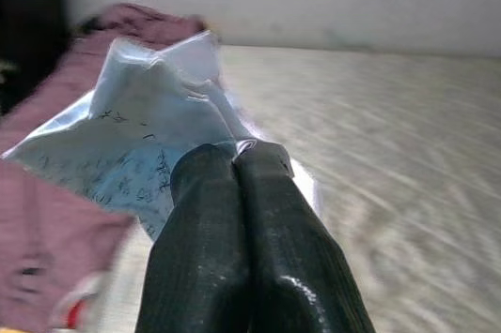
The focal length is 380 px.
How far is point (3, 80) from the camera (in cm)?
118.9
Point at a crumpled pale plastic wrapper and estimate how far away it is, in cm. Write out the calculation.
Pixel: (137, 135)
Opposite edges: (82, 196), (218, 59)
Apparent span = sqrt((218 - 82)**2 + (196 - 59)**2) = 193 px
True span ~ 5.6 cm
Depth = focal length * true span / apparent span = 380 * 5.6 / 193 = 11.0 cm
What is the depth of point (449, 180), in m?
0.717
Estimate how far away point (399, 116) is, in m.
0.915
